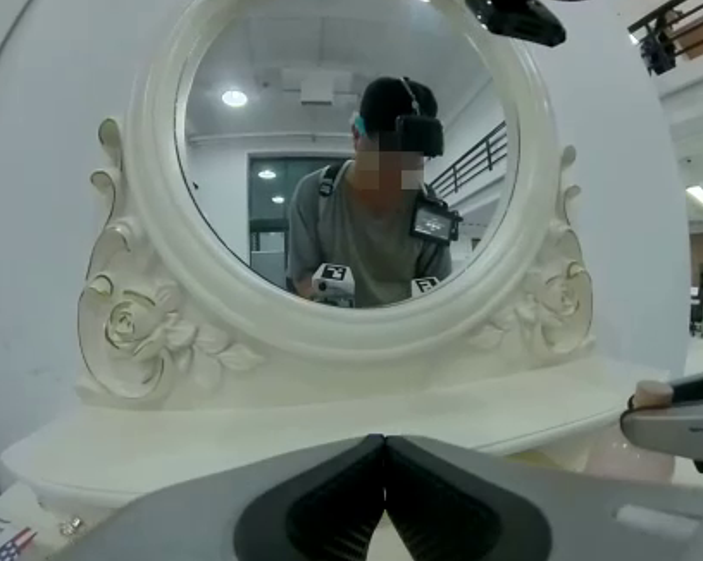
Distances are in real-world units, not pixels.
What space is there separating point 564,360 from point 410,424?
10.36 inches

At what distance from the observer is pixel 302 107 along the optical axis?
3902mm

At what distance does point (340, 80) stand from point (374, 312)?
479.5cm

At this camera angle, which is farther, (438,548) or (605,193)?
(605,193)

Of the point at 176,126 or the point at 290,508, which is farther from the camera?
the point at 176,126

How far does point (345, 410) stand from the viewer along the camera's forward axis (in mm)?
235

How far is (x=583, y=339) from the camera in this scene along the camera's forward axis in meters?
0.287

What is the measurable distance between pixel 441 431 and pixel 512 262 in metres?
0.202

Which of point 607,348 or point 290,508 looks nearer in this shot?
point 290,508

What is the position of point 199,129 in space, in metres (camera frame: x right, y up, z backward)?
(-2.579, 2.555, -3.867)

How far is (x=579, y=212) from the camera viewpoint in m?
0.311

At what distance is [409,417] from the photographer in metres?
0.212

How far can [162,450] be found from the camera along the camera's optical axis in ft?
0.549

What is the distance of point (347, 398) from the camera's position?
0.256m

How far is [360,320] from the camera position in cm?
24.7

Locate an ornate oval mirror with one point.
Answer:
(347, 133)

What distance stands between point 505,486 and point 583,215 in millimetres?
443

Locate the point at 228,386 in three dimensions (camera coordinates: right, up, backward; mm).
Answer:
(-128, -105, -244)
